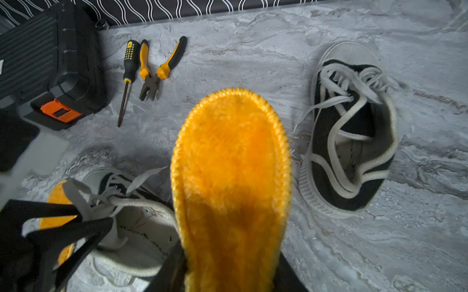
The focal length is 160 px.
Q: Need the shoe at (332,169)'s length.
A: roughly 24.0 cm
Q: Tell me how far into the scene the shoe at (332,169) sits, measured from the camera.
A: roughly 17.3 cm
